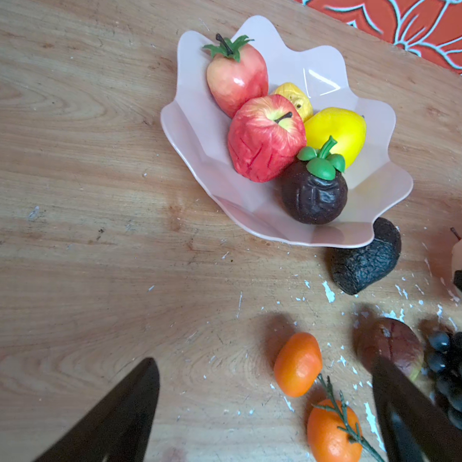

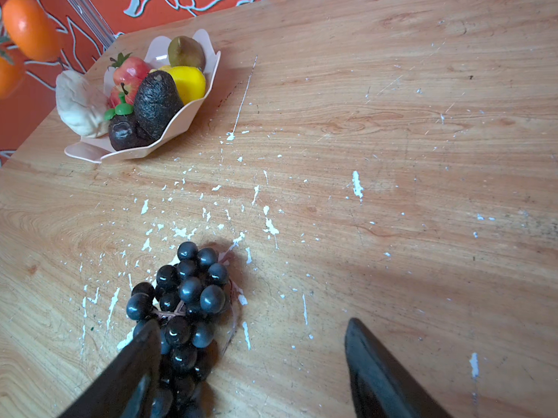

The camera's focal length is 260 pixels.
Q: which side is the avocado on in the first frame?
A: right
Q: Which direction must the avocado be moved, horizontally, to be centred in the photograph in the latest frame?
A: right
